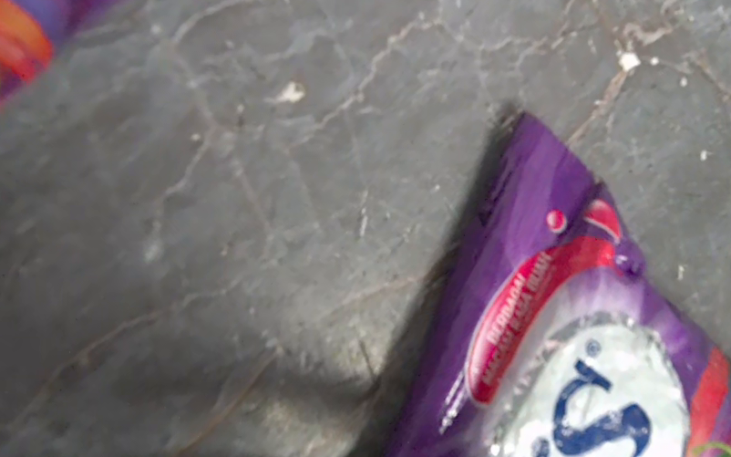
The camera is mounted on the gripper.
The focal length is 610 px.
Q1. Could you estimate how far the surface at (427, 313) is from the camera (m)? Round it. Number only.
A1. 0.11

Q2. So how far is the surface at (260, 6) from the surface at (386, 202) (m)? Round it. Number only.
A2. 0.03

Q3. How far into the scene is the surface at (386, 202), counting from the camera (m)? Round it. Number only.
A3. 0.10

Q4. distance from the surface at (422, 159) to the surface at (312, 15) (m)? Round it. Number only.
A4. 0.03

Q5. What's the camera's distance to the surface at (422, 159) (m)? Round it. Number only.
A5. 0.10

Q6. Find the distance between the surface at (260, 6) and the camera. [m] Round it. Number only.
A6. 0.09

